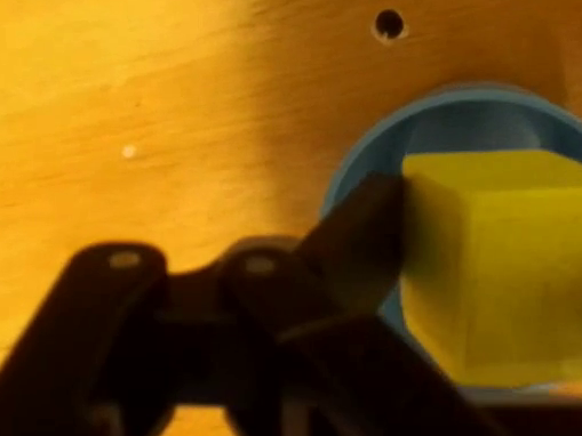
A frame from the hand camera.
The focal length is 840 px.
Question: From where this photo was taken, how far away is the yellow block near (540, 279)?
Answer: 144 millimeters.

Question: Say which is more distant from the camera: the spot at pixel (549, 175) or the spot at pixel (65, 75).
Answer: That would be the spot at pixel (65, 75).

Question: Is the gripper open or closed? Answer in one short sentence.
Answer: It's hard to tell, because the dark gripper is blurry and its fingertips are partly hidden.

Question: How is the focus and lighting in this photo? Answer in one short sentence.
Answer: The photo is rather blurry, with warm, yellowish light and a dark gripper in the foreground.

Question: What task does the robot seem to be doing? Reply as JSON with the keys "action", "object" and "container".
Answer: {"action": "placing in or lifting out", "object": "yellow block", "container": "round blue container"}

